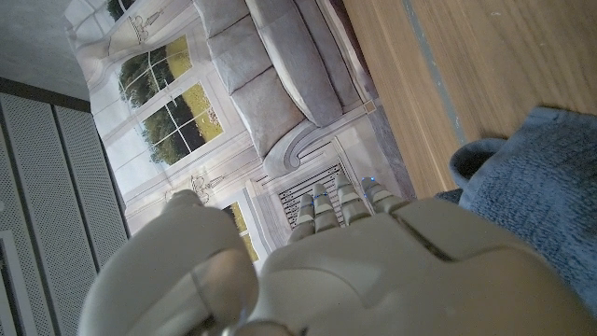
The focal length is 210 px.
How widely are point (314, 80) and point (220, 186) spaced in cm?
38.8

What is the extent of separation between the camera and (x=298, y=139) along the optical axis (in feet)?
1.878

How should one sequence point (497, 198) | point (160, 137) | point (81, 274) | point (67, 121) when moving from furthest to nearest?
1. point (67, 121)
2. point (81, 274)
3. point (160, 137)
4. point (497, 198)

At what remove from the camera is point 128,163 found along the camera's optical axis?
673 millimetres

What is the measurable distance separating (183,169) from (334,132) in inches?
18.83

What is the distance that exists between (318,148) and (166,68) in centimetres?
51.1

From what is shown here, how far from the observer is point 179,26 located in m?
0.675

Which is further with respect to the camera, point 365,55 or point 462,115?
point 365,55

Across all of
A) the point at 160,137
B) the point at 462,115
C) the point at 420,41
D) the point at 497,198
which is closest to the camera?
the point at 497,198

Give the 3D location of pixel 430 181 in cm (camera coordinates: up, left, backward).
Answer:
(-1.3, -25.9, -39.7)

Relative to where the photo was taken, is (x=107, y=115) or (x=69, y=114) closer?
(x=107, y=115)

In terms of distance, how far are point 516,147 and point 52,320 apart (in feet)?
5.174

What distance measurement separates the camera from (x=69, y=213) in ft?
3.668

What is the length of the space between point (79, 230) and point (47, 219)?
0.134 metres

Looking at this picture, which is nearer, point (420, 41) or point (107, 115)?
point (420, 41)

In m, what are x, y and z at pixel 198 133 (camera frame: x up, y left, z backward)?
(0.112, 0.293, -0.630)

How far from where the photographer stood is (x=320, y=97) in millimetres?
557

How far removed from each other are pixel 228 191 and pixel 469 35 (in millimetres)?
579

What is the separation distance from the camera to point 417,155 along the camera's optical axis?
0.415 m

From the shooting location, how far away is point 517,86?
0.160 m

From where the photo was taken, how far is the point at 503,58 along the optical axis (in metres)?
0.163

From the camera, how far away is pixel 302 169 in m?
0.570

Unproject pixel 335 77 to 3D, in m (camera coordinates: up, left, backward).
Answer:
(0.238, -0.108, -0.553)
